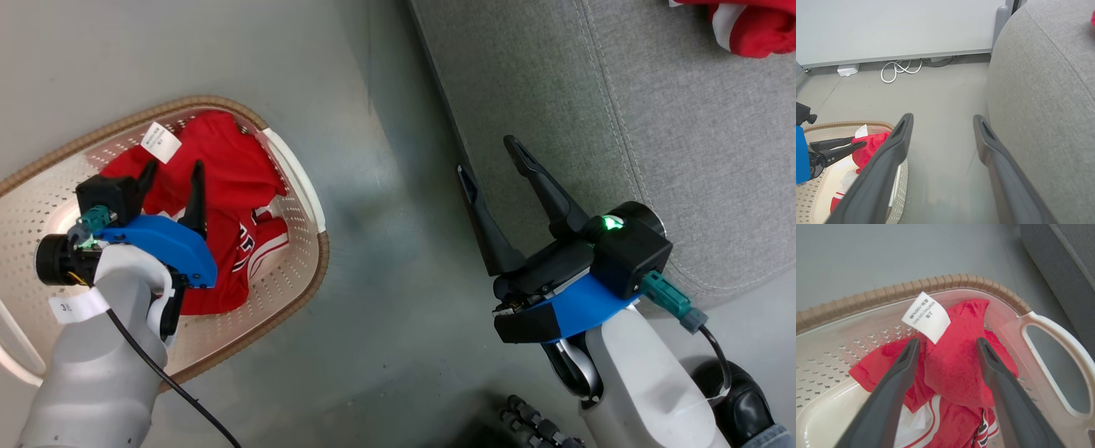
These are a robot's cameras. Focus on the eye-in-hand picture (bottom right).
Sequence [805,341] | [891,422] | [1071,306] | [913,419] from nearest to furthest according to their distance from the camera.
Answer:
[891,422] < [805,341] < [913,419] < [1071,306]

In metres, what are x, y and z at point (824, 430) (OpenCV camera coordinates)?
(-0.152, 0.119, 0.193)

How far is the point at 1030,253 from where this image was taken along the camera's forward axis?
1.081ft

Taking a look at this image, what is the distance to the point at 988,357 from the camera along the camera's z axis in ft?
0.273

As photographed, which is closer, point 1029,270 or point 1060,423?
point 1060,423

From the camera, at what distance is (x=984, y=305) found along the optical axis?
0.135 metres

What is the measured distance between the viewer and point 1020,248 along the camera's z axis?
1.259ft

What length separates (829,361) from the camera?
0.469ft

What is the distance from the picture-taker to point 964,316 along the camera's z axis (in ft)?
0.417

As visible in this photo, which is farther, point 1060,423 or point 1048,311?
point 1048,311

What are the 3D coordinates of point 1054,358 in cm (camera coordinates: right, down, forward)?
(23.6, 4.9, 31.2)

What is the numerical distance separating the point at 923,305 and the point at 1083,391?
40.0 cm

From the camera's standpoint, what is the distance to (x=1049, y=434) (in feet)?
0.156

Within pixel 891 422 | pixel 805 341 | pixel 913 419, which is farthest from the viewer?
pixel 913 419

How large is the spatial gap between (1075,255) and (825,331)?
1.149 ft

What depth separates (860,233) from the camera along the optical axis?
288 millimetres

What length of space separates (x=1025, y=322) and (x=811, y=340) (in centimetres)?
16.6

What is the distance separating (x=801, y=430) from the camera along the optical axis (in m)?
0.181

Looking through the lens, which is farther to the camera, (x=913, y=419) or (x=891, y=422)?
(x=913, y=419)

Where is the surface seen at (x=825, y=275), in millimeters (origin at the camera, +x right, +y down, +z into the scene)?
(-201, -102, 254)

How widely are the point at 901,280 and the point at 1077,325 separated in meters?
0.361

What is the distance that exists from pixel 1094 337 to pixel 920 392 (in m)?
0.325
